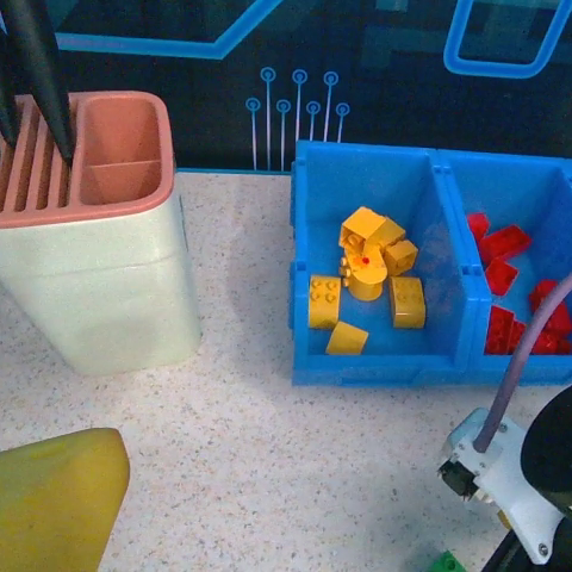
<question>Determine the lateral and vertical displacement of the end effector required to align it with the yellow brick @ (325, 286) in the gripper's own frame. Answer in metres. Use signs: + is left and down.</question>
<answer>[+0.031, +0.149]</answer>
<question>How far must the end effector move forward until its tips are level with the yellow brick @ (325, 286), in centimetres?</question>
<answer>36.4</answer>
